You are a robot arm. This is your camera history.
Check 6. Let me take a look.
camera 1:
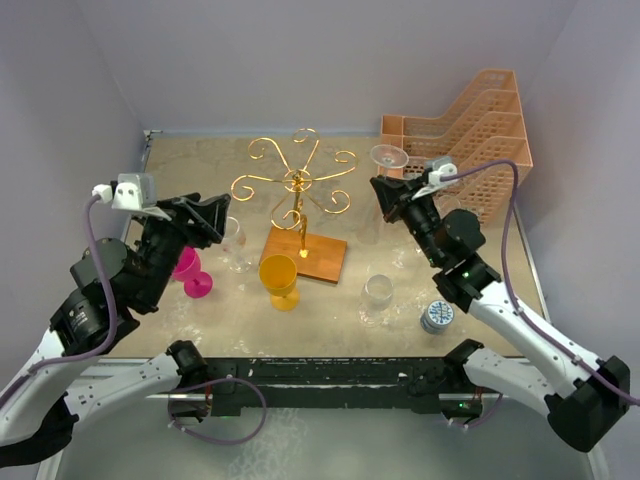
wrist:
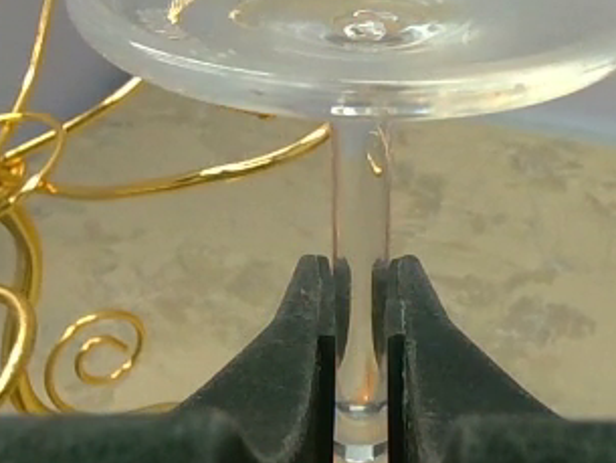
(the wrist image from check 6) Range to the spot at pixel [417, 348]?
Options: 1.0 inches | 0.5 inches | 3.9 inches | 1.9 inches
3.9 inches
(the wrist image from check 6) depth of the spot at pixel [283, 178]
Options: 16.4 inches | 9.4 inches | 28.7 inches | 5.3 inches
28.7 inches
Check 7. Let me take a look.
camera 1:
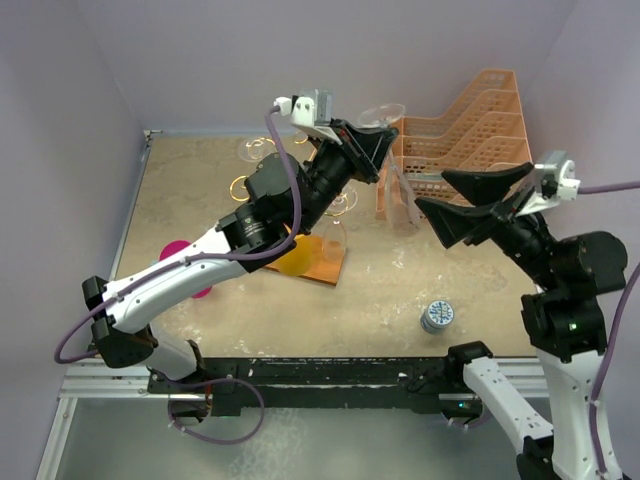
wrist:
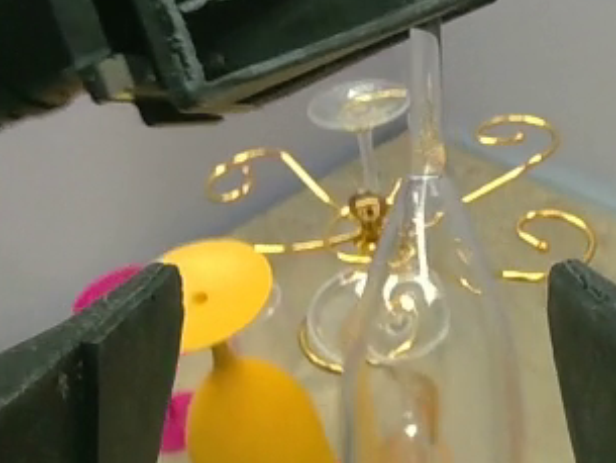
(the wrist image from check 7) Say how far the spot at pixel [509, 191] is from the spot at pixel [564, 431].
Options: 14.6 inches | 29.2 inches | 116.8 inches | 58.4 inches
14.6 inches
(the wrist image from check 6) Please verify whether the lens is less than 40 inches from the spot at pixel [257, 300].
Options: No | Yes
Yes
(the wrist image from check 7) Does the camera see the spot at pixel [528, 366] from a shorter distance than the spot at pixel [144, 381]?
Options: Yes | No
No
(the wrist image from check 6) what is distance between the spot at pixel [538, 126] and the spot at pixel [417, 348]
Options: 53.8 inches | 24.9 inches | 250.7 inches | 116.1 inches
24.9 inches
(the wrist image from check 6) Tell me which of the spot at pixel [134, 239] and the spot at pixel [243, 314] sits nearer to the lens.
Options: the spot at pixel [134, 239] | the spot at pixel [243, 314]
the spot at pixel [243, 314]
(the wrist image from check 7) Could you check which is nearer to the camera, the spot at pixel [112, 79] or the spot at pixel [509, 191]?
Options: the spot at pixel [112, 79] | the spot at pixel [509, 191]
the spot at pixel [112, 79]
